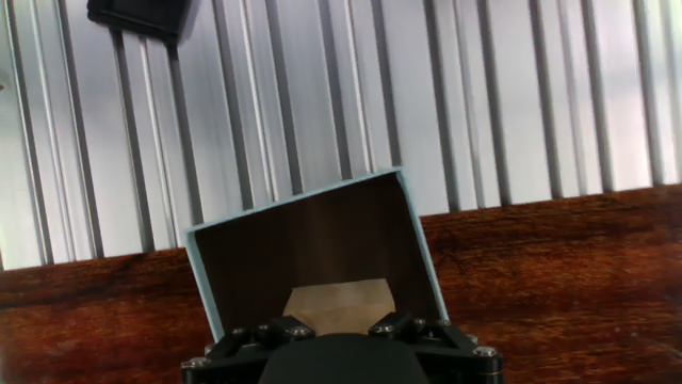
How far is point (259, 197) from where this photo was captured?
375mm

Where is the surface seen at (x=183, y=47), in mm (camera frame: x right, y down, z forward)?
(-124, -116, 370)

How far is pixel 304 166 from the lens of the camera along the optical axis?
1.228ft

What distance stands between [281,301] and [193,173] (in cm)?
12.1

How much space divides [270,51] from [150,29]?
0.089m

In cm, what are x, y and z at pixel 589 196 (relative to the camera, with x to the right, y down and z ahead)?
(19.0, -0.2, 37.6)

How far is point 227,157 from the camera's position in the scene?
0.374m

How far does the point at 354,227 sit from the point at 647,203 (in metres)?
0.229

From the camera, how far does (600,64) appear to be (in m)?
0.371

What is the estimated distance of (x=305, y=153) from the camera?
37.4cm

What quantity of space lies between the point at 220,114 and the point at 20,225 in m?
0.178

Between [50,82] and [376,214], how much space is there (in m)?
0.270

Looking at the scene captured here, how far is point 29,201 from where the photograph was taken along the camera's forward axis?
37.4cm

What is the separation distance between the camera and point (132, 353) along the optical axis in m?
0.379

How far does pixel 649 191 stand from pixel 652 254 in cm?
4.9

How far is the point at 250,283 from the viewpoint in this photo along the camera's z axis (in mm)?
372

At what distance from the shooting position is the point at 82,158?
0.373m

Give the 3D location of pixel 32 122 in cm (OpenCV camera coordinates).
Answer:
(-24.1, -5.9, 37.1)
